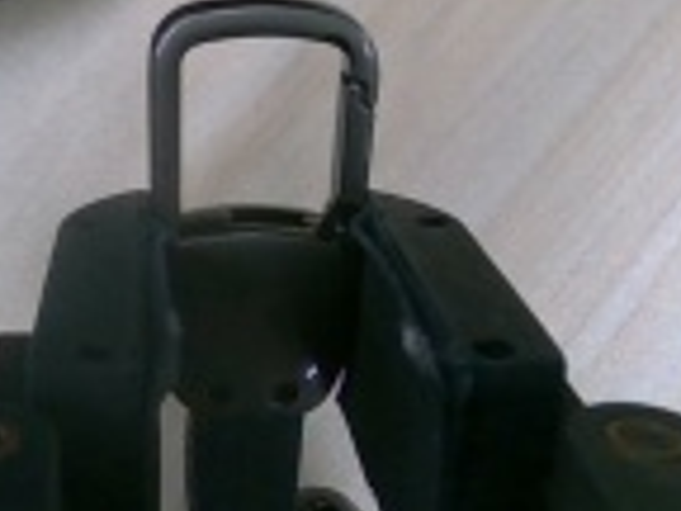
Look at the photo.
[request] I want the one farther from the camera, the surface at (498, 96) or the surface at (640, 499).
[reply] the surface at (498, 96)
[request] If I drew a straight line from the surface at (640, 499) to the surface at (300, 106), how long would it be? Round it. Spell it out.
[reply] nine centimetres
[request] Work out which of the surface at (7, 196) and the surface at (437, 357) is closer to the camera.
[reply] the surface at (437, 357)
